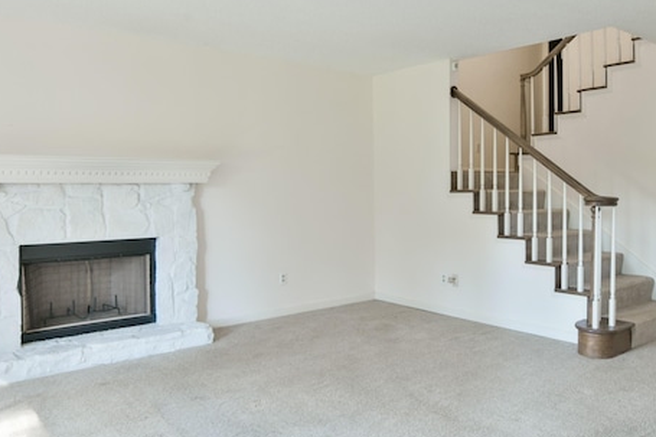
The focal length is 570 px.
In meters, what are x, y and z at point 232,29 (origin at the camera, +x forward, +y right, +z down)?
(4.22, -0.69, -1.38)

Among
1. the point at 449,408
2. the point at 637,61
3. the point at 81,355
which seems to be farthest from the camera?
the point at 637,61

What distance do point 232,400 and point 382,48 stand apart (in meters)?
2.97

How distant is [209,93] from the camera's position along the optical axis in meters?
4.83

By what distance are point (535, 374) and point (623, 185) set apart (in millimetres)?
2330

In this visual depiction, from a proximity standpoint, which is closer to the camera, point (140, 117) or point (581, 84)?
point (140, 117)

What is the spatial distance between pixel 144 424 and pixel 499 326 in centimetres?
292

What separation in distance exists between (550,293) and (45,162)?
374 centimetres

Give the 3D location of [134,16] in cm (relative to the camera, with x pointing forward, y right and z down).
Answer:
(394, -130, -136)

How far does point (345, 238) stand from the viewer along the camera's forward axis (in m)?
5.78

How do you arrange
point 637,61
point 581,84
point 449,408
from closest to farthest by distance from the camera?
point 449,408 → point 637,61 → point 581,84

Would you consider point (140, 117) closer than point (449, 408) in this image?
No

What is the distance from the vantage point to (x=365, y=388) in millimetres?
3373

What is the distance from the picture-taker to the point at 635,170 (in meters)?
4.83

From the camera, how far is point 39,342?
4098 millimetres

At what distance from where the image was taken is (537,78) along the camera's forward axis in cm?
632

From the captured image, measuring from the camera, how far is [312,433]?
2793 millimetres

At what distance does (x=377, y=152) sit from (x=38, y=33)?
10.4ft

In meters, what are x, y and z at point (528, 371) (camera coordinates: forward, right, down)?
(3.57, 1.26, 0.96)

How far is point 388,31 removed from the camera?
418cm

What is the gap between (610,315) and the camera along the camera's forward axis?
12.8ft

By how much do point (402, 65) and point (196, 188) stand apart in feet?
7.33

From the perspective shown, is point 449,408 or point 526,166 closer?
point 449,408
